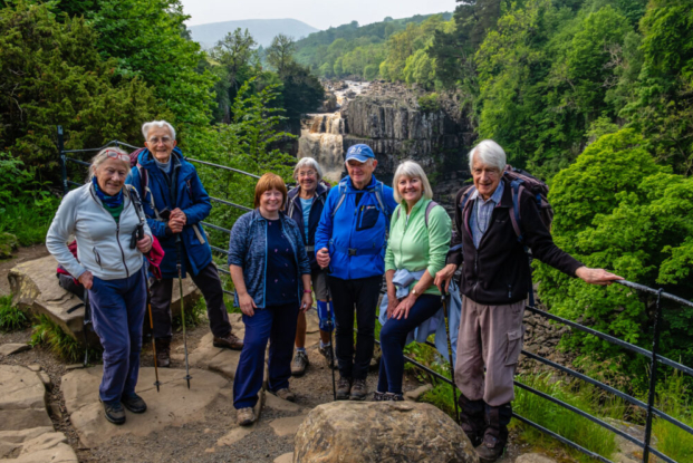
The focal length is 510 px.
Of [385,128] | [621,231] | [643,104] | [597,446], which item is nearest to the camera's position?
[597,446]

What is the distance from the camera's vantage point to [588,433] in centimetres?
330

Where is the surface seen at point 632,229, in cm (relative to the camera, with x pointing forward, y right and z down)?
(1600, 893, -7)

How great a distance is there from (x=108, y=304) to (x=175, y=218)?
3.03 feet

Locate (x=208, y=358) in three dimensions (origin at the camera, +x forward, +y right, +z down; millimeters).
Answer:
(4611, -1240, 1139)

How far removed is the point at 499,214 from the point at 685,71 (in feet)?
86.3

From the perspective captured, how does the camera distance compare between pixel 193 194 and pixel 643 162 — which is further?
pixel 643 162

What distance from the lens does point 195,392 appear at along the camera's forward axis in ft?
13.2

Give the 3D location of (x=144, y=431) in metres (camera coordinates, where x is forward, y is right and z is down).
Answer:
(3.56, -1.39, 1.38)

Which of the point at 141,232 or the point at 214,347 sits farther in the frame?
the point at 214,347

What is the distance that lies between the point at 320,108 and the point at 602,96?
110ft

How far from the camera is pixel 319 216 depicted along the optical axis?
427cm

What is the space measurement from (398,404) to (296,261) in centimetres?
157

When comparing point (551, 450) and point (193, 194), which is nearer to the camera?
point (551, 450)

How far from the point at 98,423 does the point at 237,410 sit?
0.94 metres

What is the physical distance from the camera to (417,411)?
8.25 ft

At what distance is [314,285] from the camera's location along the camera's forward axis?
431 centimetres

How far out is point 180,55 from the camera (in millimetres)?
14890

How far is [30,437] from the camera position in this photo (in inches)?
127

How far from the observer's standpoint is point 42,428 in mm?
3338

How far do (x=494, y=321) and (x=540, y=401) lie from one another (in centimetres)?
101

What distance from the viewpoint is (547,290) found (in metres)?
18.7

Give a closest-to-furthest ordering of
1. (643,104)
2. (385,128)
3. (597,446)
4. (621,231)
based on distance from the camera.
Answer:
(597,446) < (621,231) < (643,104) < (385,128)
